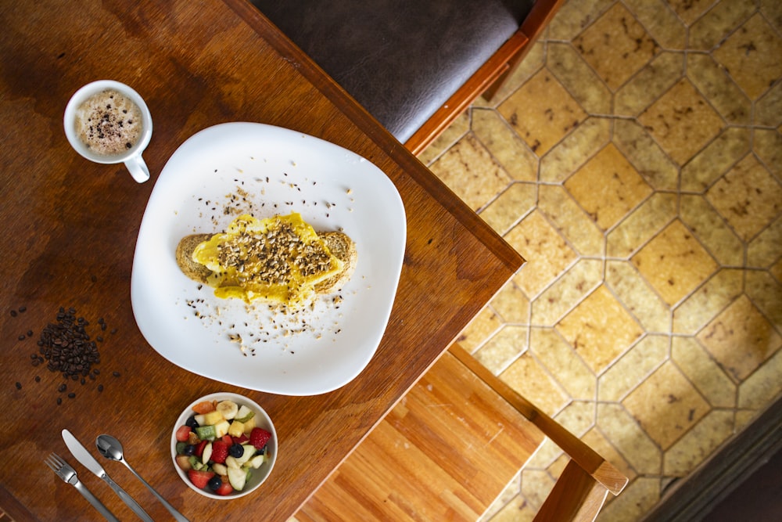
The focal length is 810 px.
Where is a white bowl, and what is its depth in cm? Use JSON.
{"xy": [260, 423], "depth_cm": 81.4}
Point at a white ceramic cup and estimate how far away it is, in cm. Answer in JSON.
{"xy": [124, 156], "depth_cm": 76.2}
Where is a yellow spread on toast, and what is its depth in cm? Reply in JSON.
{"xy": [267, 260], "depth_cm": 80.6}
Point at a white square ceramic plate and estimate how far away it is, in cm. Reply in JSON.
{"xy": [267, 193], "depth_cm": 81.5}
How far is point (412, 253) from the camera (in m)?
0.817
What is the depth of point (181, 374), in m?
0.813
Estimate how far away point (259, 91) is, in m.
0.807
